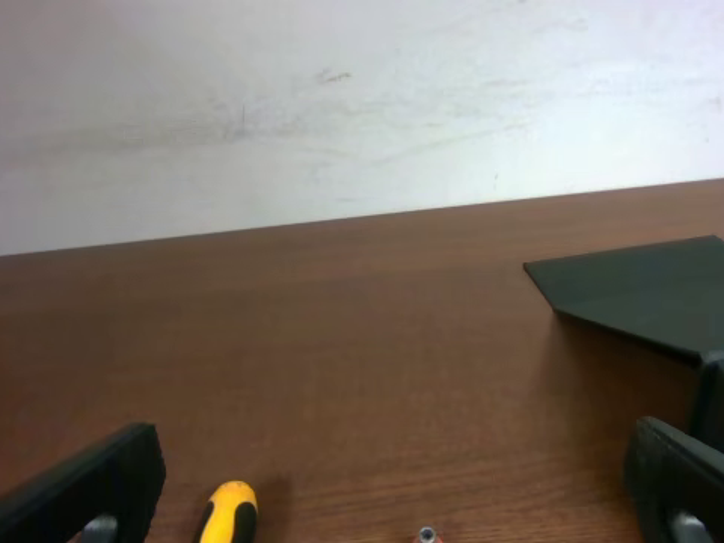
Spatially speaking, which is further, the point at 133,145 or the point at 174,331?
the point at 133,145

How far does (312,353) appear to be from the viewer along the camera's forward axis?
400 millimetres

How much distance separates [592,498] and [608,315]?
0.163m

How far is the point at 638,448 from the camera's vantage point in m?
0.087

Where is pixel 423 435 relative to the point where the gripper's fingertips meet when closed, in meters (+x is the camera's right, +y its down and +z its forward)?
(0.034, 0.071, 0.217)

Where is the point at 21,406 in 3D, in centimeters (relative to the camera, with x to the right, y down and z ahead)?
(-25.9, 10.3, 39.0)

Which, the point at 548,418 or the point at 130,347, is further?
the point at 130,347

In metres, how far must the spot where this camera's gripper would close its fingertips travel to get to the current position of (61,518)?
0.054

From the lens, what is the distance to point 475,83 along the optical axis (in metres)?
0.561

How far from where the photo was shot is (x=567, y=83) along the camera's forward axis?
0.560m

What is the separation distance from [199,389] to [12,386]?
0.539 ft

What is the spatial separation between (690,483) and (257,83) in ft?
1.886

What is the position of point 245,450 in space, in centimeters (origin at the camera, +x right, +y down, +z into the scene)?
(-7.5, 11.6, 32.2)

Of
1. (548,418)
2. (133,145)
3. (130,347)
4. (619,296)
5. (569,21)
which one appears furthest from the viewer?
(133,145)

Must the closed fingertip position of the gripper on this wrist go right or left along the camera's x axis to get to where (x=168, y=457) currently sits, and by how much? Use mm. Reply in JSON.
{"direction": "left", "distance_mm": 131}

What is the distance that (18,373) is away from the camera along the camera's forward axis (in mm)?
428

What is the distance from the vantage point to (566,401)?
319mm

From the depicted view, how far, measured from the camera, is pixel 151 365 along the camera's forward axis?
0.414 meters

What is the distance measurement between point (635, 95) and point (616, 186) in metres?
0.115

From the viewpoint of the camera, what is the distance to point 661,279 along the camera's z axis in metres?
0.429

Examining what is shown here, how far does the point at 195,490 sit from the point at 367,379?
0.133 m

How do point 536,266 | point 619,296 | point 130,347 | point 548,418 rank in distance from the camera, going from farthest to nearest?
point 536,266 → point 130,347 → point 619,296 → point 548,418

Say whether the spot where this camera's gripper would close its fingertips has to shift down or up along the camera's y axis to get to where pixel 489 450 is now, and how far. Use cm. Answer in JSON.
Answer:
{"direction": "down", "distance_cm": 7.5}

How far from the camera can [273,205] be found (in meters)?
0.635

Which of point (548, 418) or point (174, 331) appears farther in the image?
point (174, 331)

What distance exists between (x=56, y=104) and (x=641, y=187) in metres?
0.719

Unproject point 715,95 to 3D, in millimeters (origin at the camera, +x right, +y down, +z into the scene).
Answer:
(432, -215, 564)
